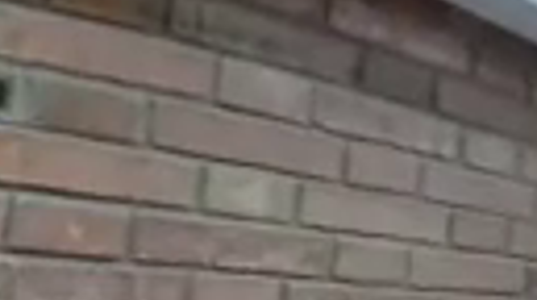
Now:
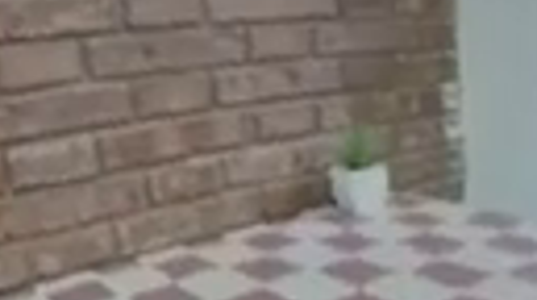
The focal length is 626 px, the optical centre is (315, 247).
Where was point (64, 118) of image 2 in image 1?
out of view
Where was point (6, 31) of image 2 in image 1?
[212, 256]
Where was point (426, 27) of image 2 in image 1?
out of view
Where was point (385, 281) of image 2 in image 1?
out of view
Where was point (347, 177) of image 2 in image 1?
out of view
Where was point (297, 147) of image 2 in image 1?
out of view
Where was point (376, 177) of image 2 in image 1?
out of view
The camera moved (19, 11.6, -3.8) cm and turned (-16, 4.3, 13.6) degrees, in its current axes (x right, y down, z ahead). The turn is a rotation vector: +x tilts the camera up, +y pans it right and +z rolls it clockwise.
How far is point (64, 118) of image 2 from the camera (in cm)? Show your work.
Same point in image 1: out of view, so can't triangulate
Depth by eye ≈ 74.6 cm
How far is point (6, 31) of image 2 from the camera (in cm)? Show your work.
Same point in image 1: (212, 256)
Lens distortion: too large to triangulate
Depth by eye ≈ 68.0 cm
